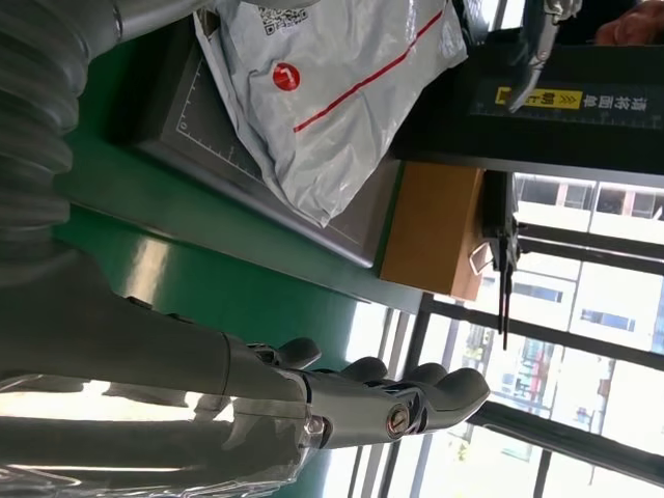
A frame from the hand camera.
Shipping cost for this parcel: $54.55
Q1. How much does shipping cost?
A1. Shipping costs $54.55.

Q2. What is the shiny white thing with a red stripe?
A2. A plastic mailing bag

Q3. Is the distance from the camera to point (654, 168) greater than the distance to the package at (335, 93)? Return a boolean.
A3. true

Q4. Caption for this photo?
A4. Robot hand beside a parcel workstation

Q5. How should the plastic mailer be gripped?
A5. Gently, without tearing the plastic

